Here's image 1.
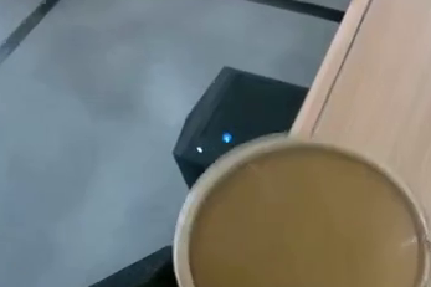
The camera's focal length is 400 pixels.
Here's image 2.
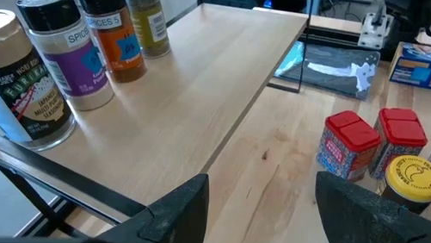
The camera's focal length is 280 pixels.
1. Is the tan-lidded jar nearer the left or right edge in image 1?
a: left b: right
b
